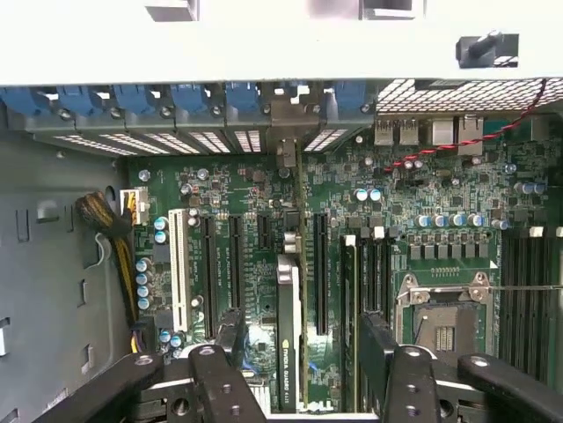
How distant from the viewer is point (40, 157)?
16.0 centimetres

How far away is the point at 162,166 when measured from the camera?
0.248 metres

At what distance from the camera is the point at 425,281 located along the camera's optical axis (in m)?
0.261

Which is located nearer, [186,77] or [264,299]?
[186,77]

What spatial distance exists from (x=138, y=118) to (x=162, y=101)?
0.039 feet

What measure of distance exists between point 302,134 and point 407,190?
125 mm

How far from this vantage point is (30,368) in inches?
5.91

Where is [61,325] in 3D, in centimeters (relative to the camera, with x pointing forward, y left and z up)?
(17.4, 11.1, -5.6)

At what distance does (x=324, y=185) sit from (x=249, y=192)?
5.5 cm

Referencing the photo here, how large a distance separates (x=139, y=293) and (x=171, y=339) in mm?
41

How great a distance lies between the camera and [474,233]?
10.24 inches

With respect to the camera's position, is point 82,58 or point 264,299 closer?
point 82,58

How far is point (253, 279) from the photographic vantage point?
0.841ft

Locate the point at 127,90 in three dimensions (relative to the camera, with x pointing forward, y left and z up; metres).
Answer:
(0.125, 0.056, 0.046)

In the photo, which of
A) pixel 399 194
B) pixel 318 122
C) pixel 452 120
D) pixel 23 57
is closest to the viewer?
pixel 23 57

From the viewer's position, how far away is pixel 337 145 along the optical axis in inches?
8.96

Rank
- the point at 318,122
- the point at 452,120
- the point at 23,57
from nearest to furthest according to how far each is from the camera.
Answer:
the point at 23,57, the point at 318,122, the point at 452,120

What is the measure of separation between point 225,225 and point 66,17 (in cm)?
17.0

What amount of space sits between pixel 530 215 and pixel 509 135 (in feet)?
0.208

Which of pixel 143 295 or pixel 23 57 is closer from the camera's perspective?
pixel 23 57

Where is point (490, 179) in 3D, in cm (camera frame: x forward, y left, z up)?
(25.9, -15.8, 2.7)

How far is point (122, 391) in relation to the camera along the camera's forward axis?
81mm

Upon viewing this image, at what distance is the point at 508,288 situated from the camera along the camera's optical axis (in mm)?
242
